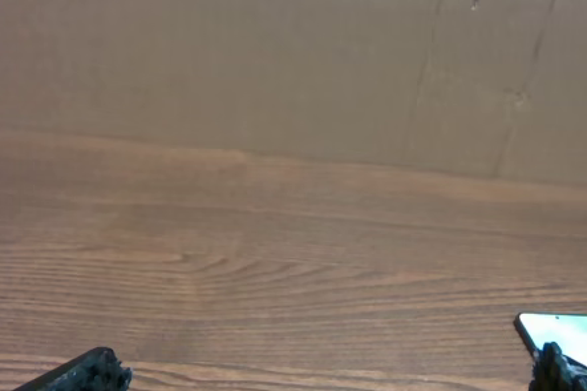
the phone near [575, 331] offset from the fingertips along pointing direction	0.210 m
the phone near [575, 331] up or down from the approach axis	Down
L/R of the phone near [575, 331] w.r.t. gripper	Right
